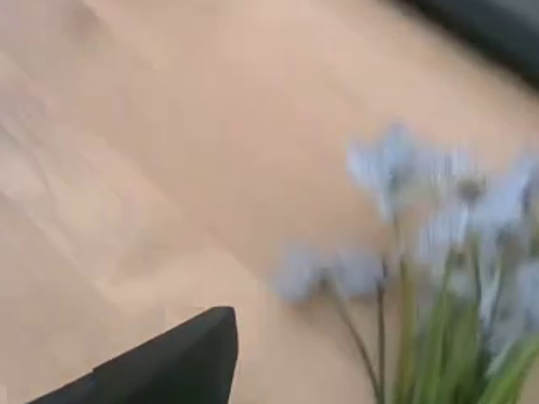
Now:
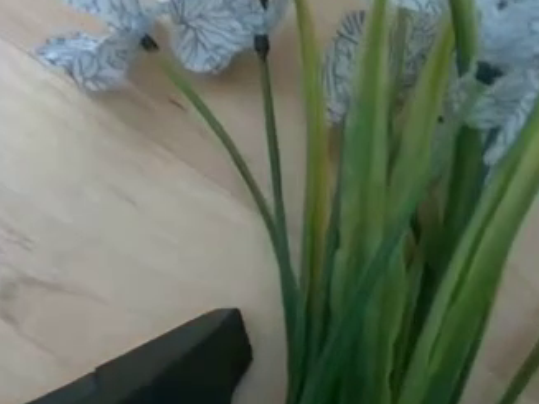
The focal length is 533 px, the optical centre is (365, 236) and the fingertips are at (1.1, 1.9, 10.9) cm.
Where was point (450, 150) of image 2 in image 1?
[475, 360]
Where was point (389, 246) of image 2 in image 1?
out of view
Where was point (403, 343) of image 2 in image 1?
out of view
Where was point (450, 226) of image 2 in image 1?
[471, 401]
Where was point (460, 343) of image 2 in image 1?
out of view
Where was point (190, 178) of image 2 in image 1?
[331, 350]
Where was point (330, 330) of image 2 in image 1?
out of view
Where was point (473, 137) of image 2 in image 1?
[487, 357]
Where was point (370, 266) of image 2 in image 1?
out of view
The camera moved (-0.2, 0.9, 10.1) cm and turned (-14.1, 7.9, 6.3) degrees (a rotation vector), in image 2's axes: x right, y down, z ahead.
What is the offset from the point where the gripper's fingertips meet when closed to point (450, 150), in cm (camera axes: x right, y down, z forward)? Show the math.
In image 1: (475, 360)
Lens distortion: small
Without the rotation = (475, 360) rotated by (14.1, -7.9, -6.3) degrees = (403, 217)
Disparity in y = 217 - 150 = 67 px
Pixels from centre = 217 - 236 = -19 px
Depth = (focal length · move down - pixels from centre · move ahead) / disparity = (533 · 0.9 - (-19) · 10.1) / 67 = (479.7 - (-191.9)) / 67 = 671.6 / 67 = 10.0 cm
Right of the camera = (x - centre x) · depth / focal length = (450 - 365) · 10.0 / 533 = 1.6 cm
Down from the camera = (y - centre y) · depth / focal length = (150 - 236) · 10.0 / 533 = -1.6 cm
Offset = (right, down, depth) - fingertips = (1.6, -1.6, 10.0) - (1.1, 1.9, 10.9) = (0.5, -3.5, -0.9) cm
Is that point where the fingertips would close? no
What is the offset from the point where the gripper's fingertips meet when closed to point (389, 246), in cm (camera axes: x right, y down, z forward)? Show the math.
In image 1: out of view, so can't triangulate
Estimated depth ≈ 9.4 cm
Right of the camera = (x - centre x) · depth / focal length = (389 - 365) · 9.4 / 533 = 0.4 cm
Down from the camera = (y - centre y) · depth / focal length = (246 - 236) · 9.4 / 533 = 0.2 cm
Offset = (right, down, depth) - fingertips = (0.4, 0.2, 9.4) - (1.1, 1.9, 10.9) = (-0.7, -1.7, -1.5) cm
Is that point where the fingertips would close? no
